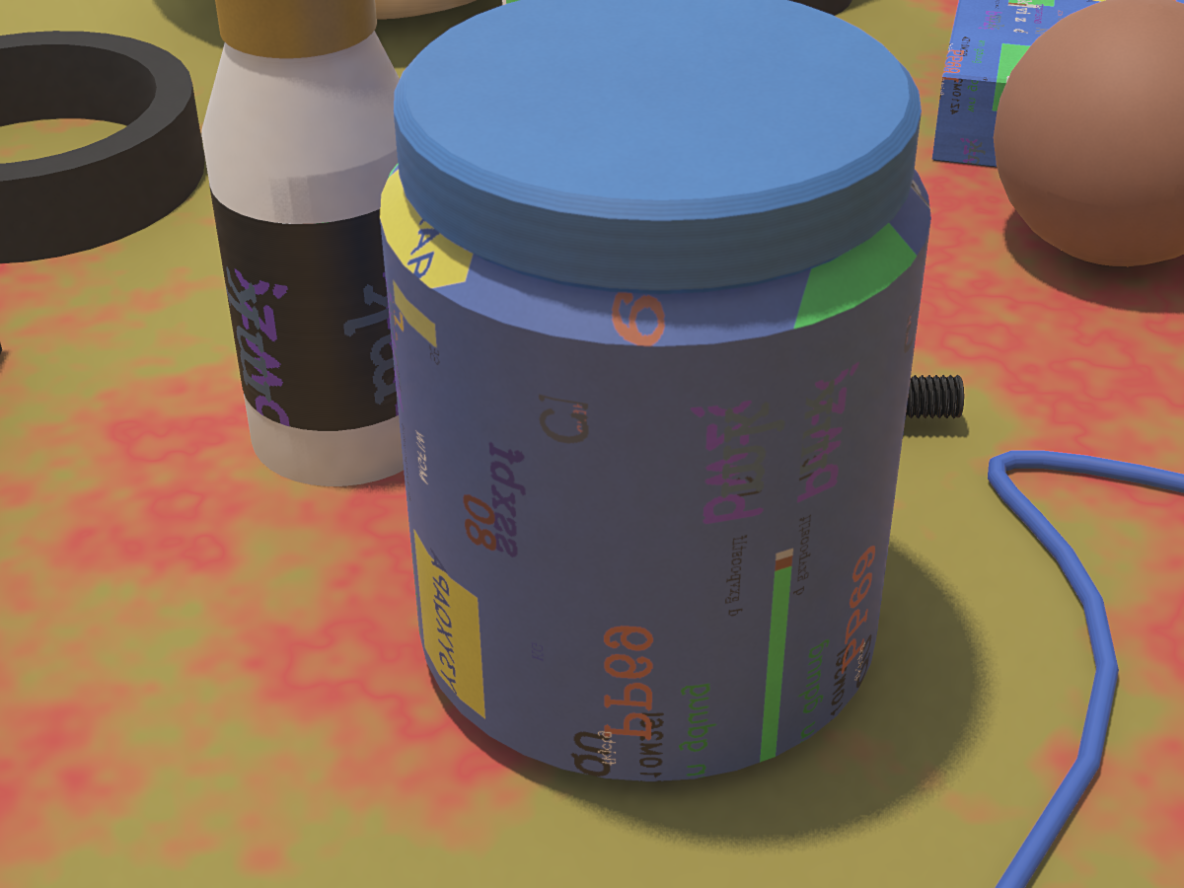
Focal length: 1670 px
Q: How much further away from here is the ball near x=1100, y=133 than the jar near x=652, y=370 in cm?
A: Approx. 15.7 cm.
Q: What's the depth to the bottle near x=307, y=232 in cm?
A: Approx. 32.5 cm.
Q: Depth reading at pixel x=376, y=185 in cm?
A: Approx. 32.6 cm.
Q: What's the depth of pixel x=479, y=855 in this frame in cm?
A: Approx. 28.3 cm.
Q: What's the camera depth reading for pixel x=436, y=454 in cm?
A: Approx. 26.7 cm.
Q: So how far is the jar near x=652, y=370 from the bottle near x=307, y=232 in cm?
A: Approx. 11.4 cm.
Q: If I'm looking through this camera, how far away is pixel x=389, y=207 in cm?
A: Approx. 26.3 cm.
